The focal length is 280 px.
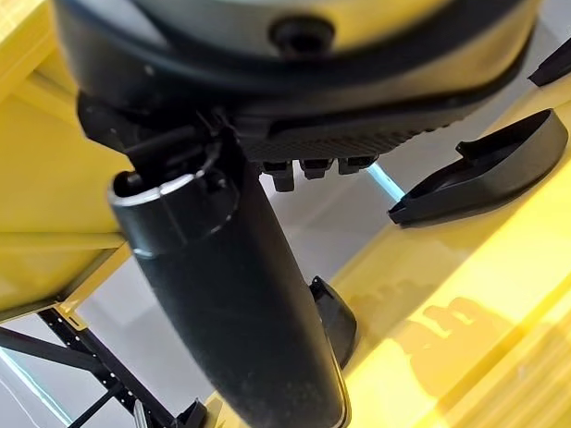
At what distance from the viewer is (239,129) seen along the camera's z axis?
0.215 ft

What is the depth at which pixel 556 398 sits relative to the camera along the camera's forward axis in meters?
0.158

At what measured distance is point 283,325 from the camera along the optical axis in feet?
0.230

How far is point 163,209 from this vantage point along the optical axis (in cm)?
6.0

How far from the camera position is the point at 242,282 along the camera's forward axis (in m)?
0.065

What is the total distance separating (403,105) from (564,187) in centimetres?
28.8

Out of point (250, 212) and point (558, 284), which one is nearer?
point (250, 212)

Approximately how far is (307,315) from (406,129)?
55 mm

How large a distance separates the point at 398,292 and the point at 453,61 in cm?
31.4

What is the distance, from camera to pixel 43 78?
8.21 inches

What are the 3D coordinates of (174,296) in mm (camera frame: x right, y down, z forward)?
(-27, 20, 66)

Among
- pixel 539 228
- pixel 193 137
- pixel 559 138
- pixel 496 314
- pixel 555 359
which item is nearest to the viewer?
pixel 193 137

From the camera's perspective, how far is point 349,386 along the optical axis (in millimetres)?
261

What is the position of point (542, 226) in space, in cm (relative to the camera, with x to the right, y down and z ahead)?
(21.3, 1.0, 23.1)

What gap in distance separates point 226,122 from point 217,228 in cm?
2.4

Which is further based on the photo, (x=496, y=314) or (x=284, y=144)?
(x=496, y=314)

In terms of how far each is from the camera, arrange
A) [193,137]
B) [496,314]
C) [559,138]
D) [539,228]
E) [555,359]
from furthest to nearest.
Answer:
[559,138] → [539,228] → [496,314] → [555,359] → [193,137]

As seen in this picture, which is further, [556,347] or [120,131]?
[556,347]

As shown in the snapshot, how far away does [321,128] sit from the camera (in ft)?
0.219

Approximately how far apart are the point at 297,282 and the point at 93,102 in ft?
0.207

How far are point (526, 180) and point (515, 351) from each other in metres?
0.191

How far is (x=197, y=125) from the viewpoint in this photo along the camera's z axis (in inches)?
2.42

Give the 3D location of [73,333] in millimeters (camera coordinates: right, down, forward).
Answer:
(-440, 248, 566)
